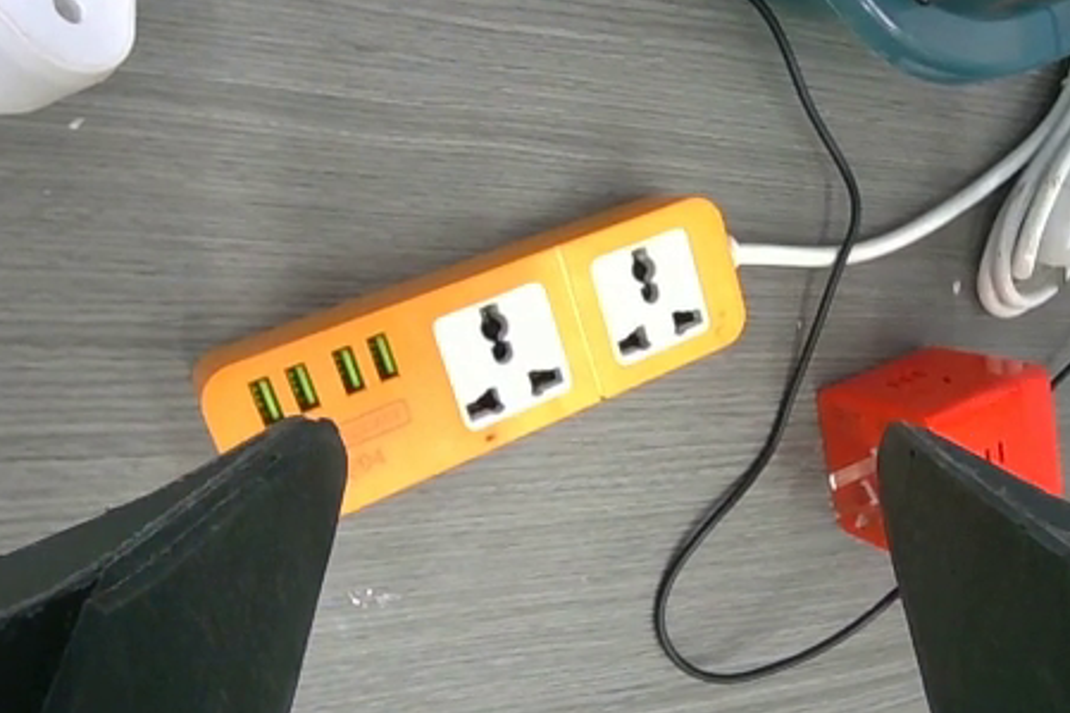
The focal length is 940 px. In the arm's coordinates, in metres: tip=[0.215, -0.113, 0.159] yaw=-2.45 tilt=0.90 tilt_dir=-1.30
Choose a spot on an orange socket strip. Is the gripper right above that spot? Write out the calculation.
Orange socket strip: pixel (439, 368)
Going straight down, the gripper lands at: (414, 363)
Gap right in the picture ≈ 0.007 m
Gap up in the picture ≈ -0.002 m
Picture right, in the arm's axes = (cos(yaw), sin(yaw)) = (cos(-2.45), sin(-2.45)) = (-0.770, -0.638)
Picture up, in the arm's axes = (-sin(yaw), cos(yaw)) = (0.638, -0.770)
Move = gap right * picture right + gap up * picture up = 0.007 * (-0.770, -0.638) + (-0.002) * (0.638, -0.770) = (-0.007, -0.003) m
Target = tip + move = (0.215, -0.113) + (-0.007, -0.003) = (0.208, -0.116) m
Length of the move = sqrt((-0.007)^2 + (-0.003)^2) = 0.008 m
Lined up (within 0.02 m)? 0.008 < 0.02, so yes
